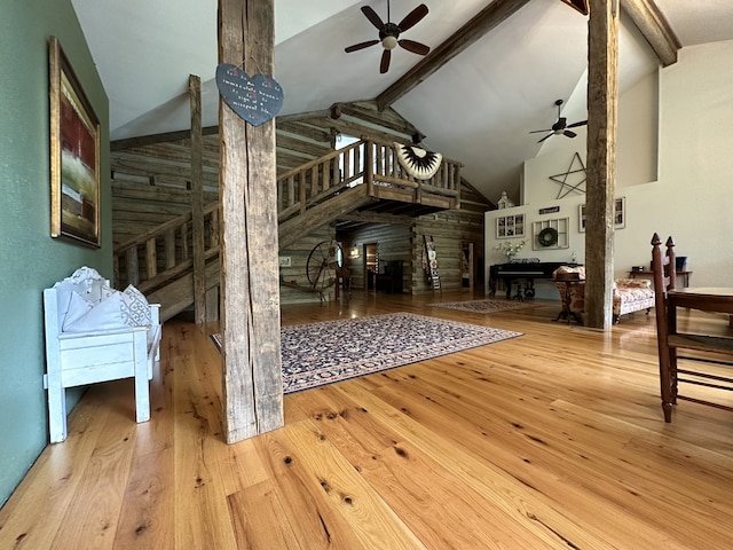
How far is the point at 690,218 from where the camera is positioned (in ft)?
18.1

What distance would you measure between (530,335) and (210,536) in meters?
3.45

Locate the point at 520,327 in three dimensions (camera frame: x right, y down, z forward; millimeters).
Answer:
(1977, 669, 3867)

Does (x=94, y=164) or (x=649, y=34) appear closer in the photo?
(x=94, y=164)

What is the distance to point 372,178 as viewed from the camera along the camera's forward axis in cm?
541

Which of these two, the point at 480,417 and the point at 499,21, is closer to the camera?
the point at 480,417

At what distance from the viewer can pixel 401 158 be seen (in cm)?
570

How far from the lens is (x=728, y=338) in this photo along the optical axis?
140 cm

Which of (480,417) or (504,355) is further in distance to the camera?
(504,355)

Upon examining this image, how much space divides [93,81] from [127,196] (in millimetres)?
2465

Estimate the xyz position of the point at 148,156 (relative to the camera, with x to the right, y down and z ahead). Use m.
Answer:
(-3.55, -1.93, 4.91)

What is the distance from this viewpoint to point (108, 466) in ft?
4.05

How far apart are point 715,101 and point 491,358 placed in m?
7.11

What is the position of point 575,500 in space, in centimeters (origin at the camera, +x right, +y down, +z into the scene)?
(72, 77, 103)

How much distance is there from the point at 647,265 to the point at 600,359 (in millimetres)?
4841

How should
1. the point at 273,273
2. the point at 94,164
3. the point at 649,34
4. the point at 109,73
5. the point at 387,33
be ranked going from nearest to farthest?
the point at 273,273 → the point at 94,164 → the point at 109,73 → the point at 387,33 → the point at 649,34

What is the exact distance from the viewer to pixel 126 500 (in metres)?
1.05

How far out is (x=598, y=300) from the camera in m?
3.64

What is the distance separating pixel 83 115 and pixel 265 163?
1.88 meters

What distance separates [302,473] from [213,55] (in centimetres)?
412

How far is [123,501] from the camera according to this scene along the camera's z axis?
104 cm

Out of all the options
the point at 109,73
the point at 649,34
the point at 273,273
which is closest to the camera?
the point at 273,273

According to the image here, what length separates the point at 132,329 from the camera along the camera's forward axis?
1.63 m
